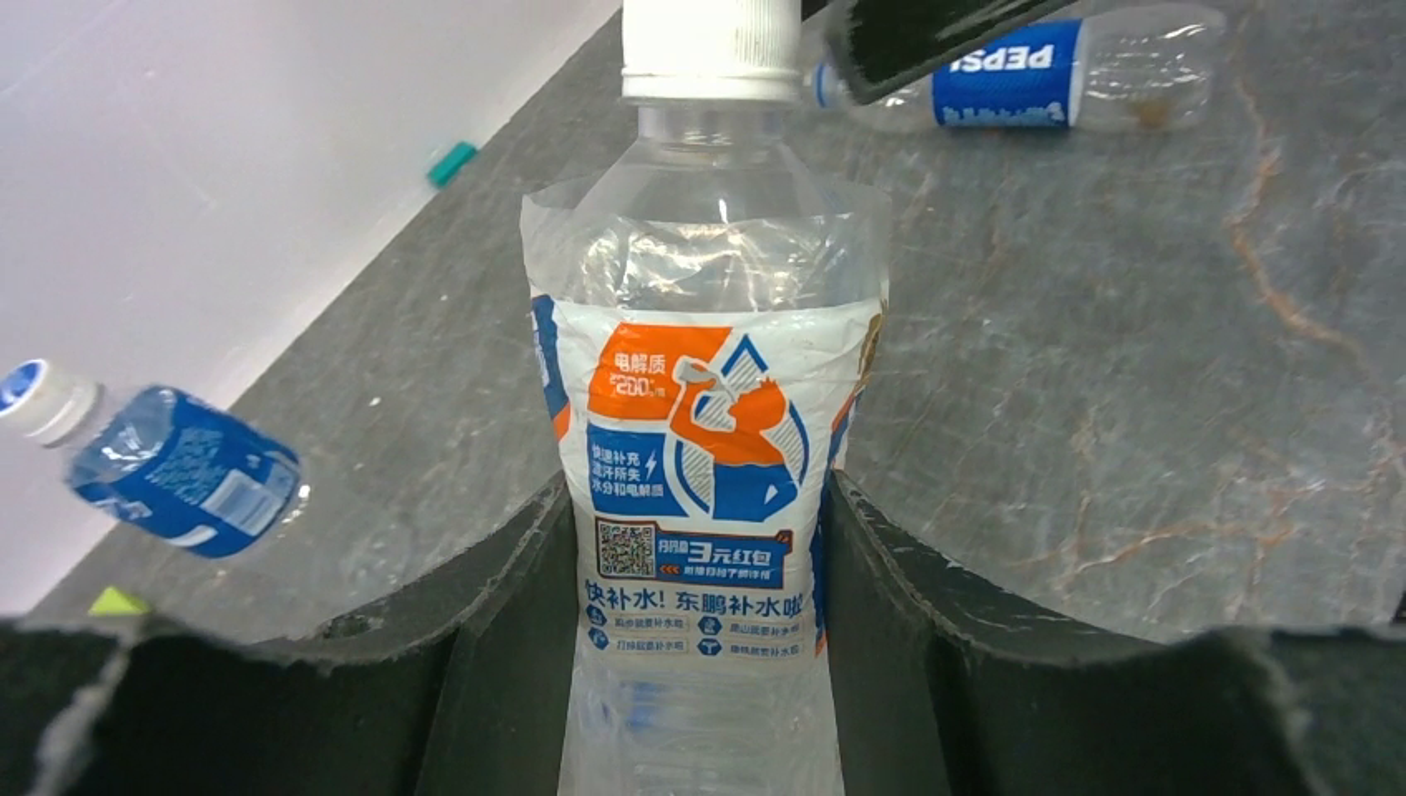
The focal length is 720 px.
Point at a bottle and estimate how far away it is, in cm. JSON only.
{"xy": [710, 282], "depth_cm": 10.9}
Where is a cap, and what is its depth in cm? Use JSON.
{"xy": [710, 48], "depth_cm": 11.2}
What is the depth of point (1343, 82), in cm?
37.6
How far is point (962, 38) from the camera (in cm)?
9.3
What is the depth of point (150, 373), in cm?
58.0
